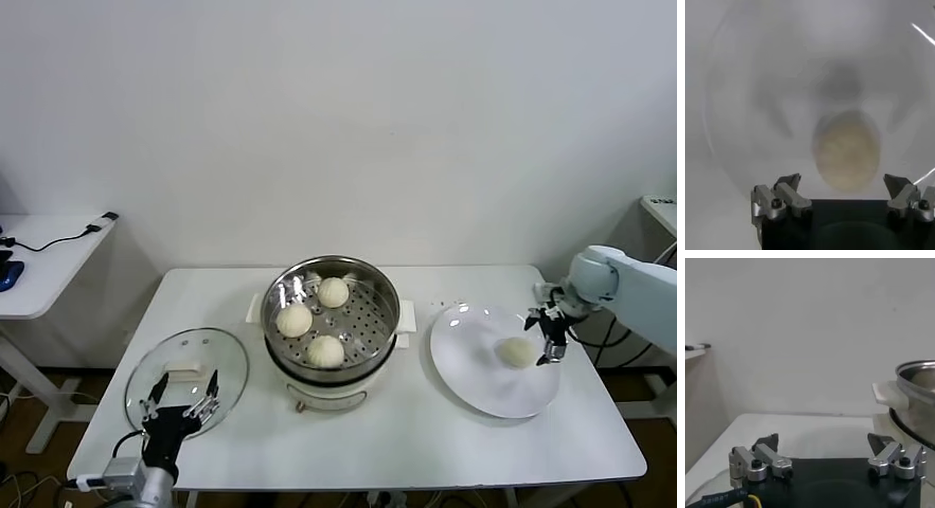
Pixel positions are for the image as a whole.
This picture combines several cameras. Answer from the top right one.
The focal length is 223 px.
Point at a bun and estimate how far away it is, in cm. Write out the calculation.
Location: (846, 149)
Opposite edges: (823, 180), (873, 126)
Apparent span = sqrt((873 - 823)**2 + (180 - 126)**2) = 74 px
Real span ~ 9.5 cm
Distance from the camera = focal length * real span / apparent span = 223 * 9.5 / 74 = 28.6 cm
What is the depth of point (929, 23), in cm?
28.9
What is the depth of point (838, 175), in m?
0.289
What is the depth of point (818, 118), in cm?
28.4
